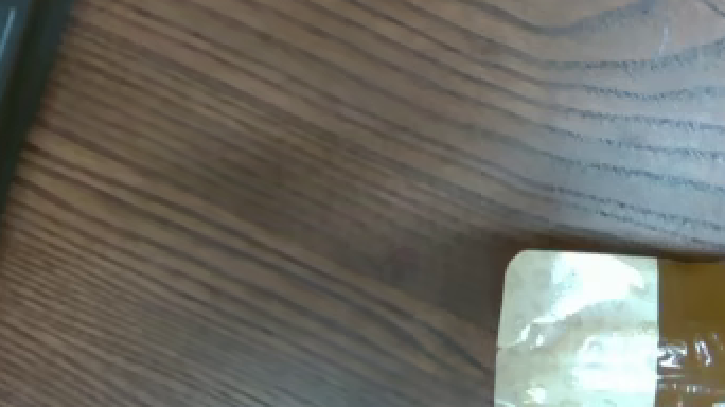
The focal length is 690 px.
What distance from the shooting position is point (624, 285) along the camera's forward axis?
0.663 feet

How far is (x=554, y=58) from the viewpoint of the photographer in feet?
0.726

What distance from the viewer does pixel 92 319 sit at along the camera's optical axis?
255mm

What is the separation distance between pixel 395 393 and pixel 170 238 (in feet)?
0.314

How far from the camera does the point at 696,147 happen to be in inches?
8.52

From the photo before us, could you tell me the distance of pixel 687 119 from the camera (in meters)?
0.216

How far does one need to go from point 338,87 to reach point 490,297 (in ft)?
0.287

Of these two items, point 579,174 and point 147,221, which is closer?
point 579,174

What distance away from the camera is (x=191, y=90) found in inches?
9.52

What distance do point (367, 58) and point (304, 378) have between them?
11.3 cm

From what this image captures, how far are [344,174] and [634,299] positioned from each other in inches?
4.01

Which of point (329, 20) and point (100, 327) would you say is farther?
point (100, 327)

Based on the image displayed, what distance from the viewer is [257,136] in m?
0.239

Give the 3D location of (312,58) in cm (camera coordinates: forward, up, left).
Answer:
(23.4, 4.8, 1.6)

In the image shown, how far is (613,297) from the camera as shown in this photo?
0.650 ft

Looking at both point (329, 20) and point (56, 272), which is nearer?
point (329, 20)

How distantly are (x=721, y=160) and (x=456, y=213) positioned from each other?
0.288 feet

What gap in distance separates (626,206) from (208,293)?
5.77 inches

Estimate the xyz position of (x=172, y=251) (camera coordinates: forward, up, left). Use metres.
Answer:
(0.248, -0.017, 0.066)

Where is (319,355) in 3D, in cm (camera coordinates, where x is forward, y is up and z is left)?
(24.3, -5.3, 1.5)

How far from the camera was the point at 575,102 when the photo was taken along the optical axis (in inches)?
8.72
